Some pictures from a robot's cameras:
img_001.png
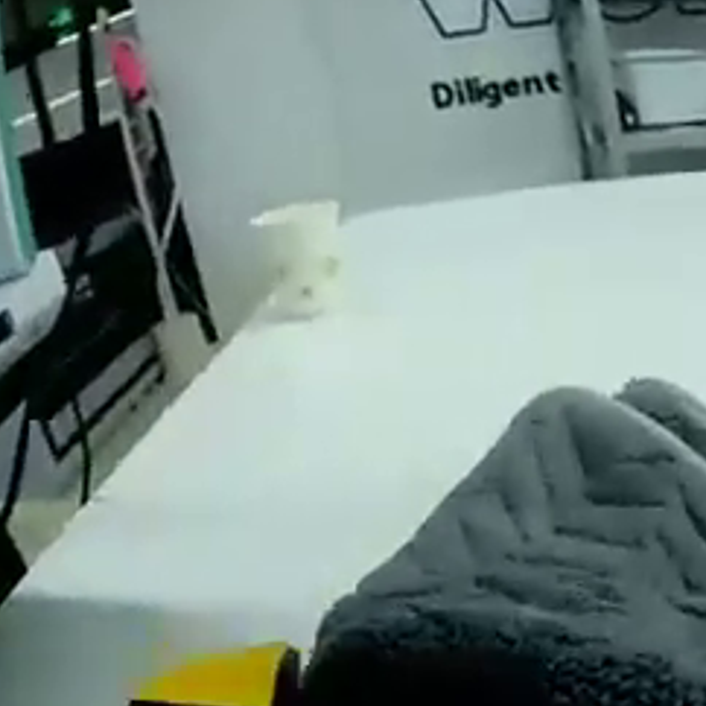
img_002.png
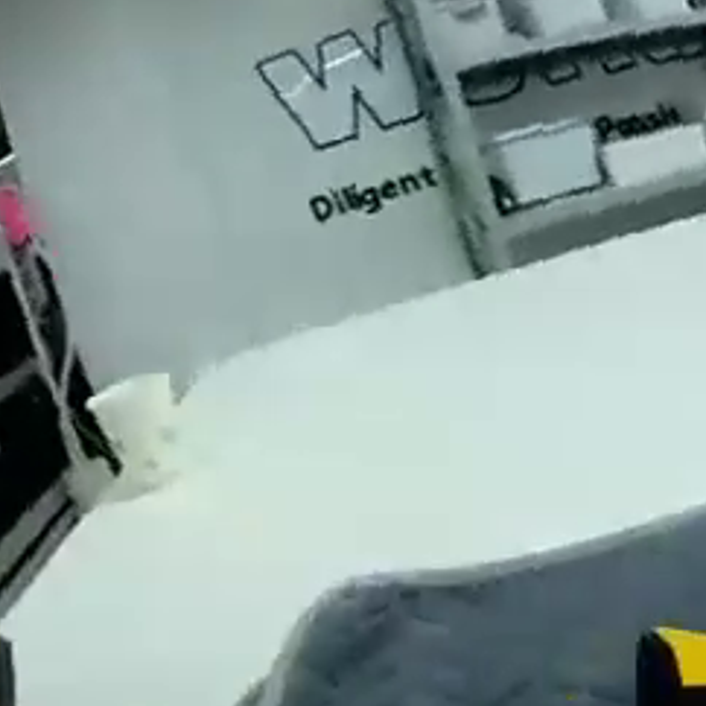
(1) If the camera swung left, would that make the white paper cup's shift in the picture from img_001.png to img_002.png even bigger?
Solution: no
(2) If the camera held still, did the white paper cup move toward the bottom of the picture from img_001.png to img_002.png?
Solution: yes
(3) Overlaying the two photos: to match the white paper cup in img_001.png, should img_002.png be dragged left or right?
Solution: right
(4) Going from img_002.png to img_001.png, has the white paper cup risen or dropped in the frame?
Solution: risen
